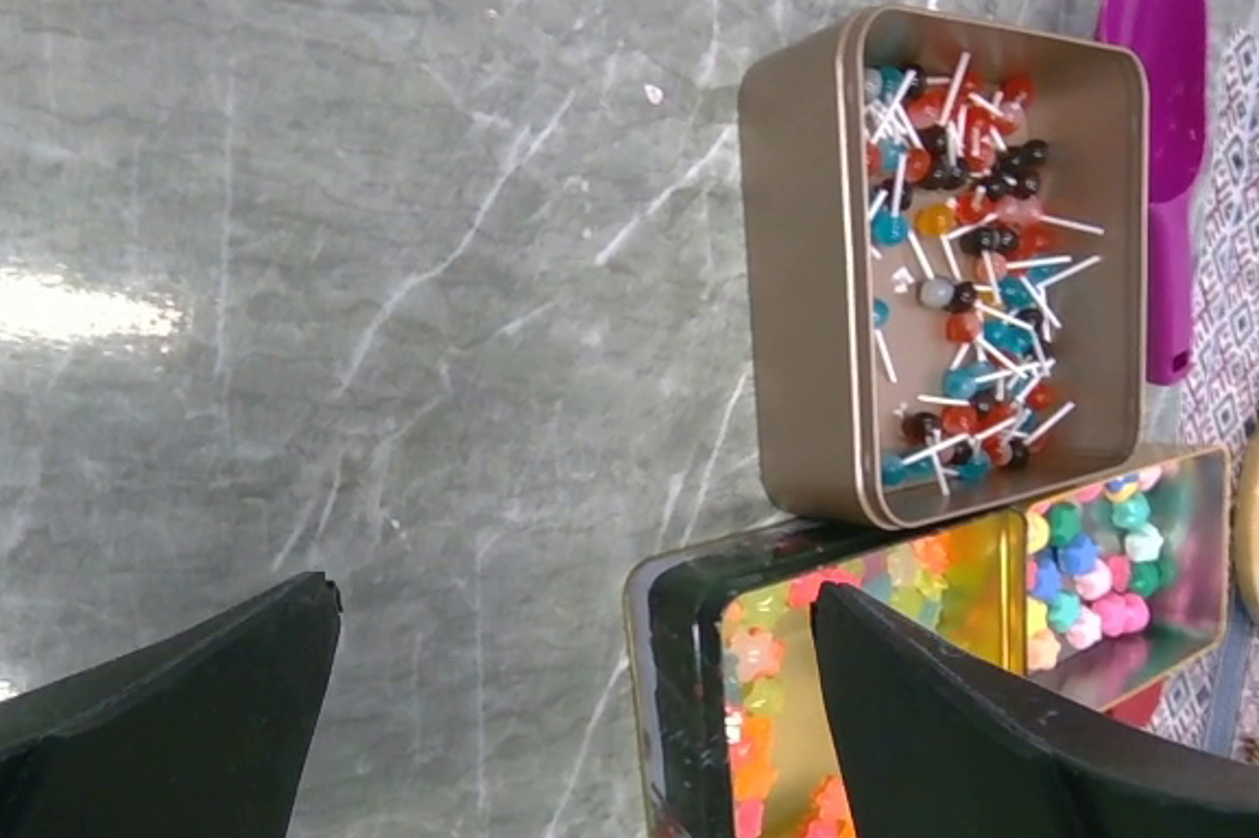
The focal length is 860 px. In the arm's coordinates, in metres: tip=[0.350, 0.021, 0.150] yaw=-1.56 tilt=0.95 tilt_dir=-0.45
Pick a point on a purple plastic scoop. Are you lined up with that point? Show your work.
Purple plastic scoop: at (1150, 16)
Going straight down, the gripper lands at: (359, 527)
Error right in the image ≈ 0.349 m
Error up in the image ≈ 0.225 m
Image right, in the arm's axes = (cos(yaw), sin(yaw)) = (cos(-1.56), sin(-1.56)) = (0.011, -1.000)
Image up, in the arm's axes = (-sin(yaw), cos(yaw)) = (1.000, 0.011)
Move = error right × image right + error up × image up = 0.349 × (0.011, -1.000) + 0.225 × (1.000, 0.011) = (0.229, -0.347) m
New position = tip + move = (0.350, 0.021) + (0.229, -0.347) = (0.579, -0.326) m
Distance to move = √(0.229² + (-0.347)²) = 0.416 m
Lined up (within 0.02 m)? 0.416 ≥ 0.02, so no
